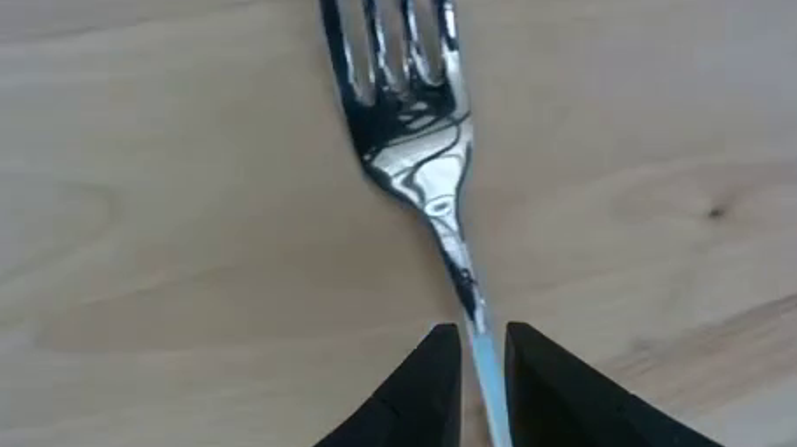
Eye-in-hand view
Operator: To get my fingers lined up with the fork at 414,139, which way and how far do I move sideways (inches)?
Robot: Left 0.5 inches
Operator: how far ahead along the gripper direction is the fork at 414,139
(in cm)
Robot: 1.7 centimetres
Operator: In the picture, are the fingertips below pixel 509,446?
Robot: No
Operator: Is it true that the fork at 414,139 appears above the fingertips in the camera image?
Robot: Yes
